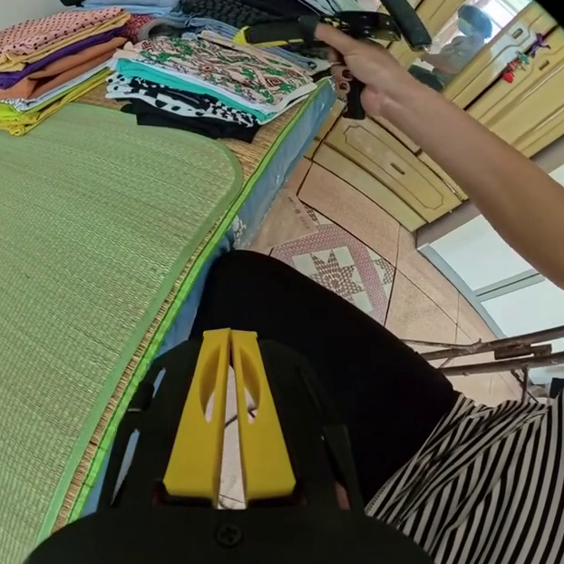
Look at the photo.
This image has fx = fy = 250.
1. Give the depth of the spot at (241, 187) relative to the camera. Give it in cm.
39.6cm
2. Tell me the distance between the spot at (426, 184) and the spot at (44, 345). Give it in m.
1.563m
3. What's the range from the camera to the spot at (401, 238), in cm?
144.7cm
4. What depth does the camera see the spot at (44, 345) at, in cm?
21.5cm
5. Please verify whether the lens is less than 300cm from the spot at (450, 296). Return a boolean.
true
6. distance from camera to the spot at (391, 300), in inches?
49.1in
